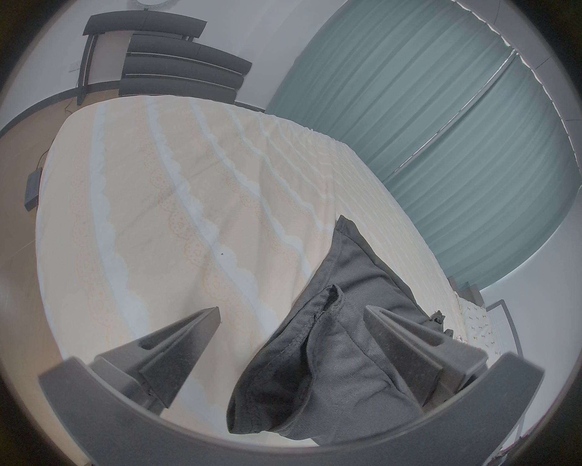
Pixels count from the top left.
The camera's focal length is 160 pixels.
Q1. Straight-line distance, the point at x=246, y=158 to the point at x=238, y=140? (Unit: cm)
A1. About 4.8 cm

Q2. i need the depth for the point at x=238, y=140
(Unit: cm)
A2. About 23.3 cm

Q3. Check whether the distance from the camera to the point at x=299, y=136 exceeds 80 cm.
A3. No

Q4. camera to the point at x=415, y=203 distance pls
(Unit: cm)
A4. About 121.5 cm

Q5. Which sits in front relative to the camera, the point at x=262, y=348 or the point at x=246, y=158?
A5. The point at x=262, y=348

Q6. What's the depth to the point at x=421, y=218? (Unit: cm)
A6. About 122.5 cm

